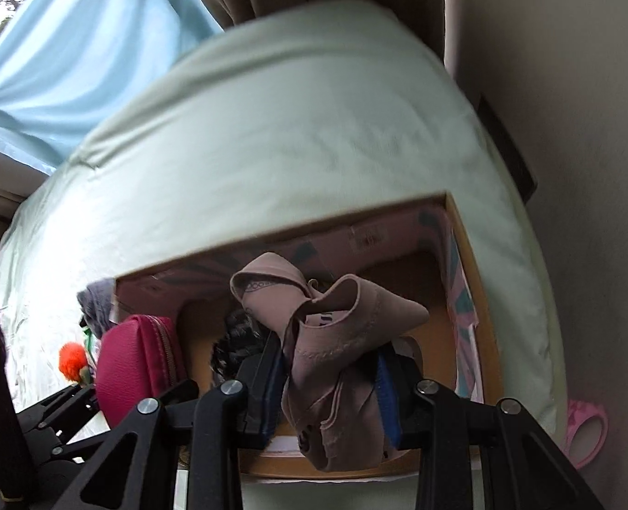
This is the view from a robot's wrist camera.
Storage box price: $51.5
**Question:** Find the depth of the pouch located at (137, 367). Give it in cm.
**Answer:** Its depth is about 13.9 cm.

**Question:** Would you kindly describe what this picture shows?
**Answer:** A black gripper holds a crumpled dusty-pink cloth over an open cardboard box, with a dark pink zipped pouch nearby.

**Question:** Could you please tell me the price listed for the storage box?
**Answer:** $51.5

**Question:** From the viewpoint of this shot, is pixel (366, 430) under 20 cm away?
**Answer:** Yes

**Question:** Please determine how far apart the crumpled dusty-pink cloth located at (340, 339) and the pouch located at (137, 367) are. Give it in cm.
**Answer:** Somewhere around 13.4 cm.

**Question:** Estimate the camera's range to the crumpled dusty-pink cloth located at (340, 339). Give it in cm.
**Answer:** I'd say 9.1 cm.

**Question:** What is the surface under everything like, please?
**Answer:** It is a soft surface covered with a pale green cloth, like a bed.

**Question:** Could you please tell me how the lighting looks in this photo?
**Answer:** Dim and uneven, brighter at left

